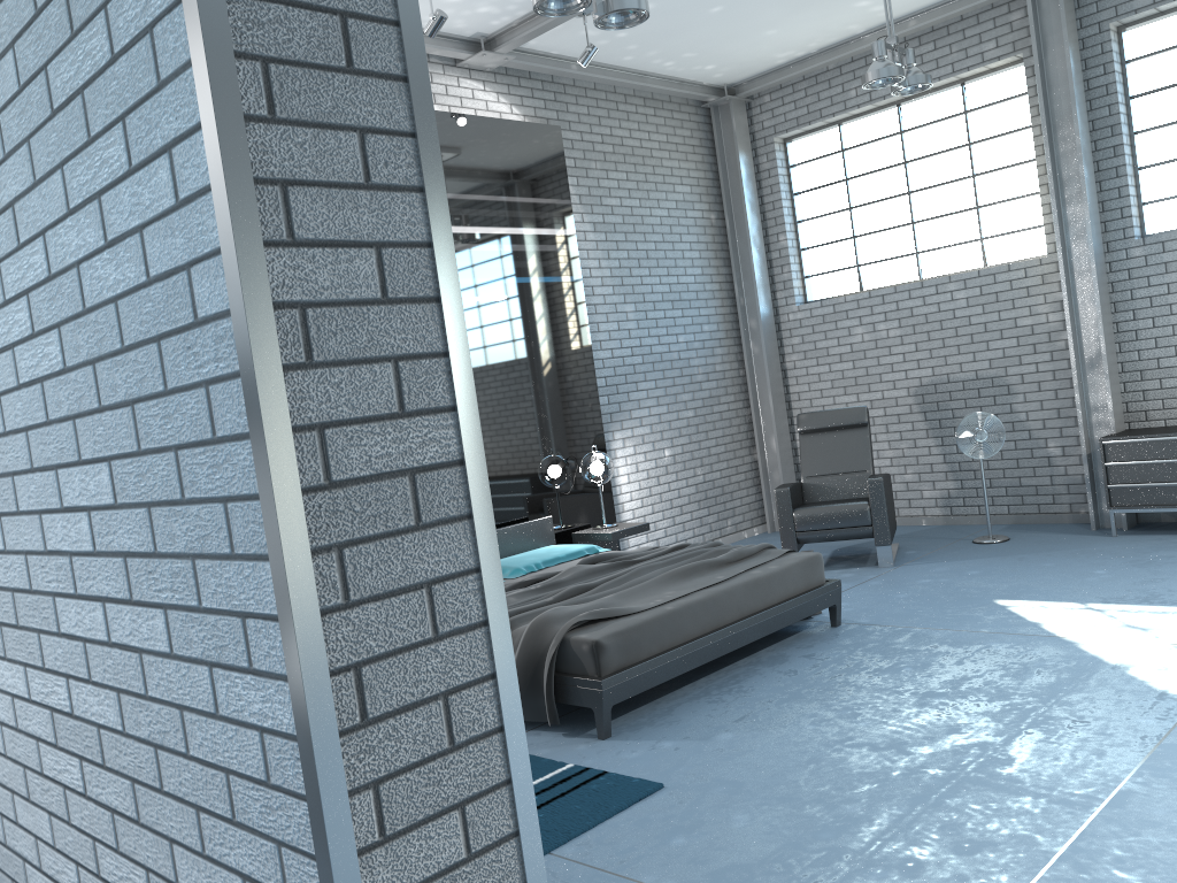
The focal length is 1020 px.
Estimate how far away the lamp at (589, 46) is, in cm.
687.2
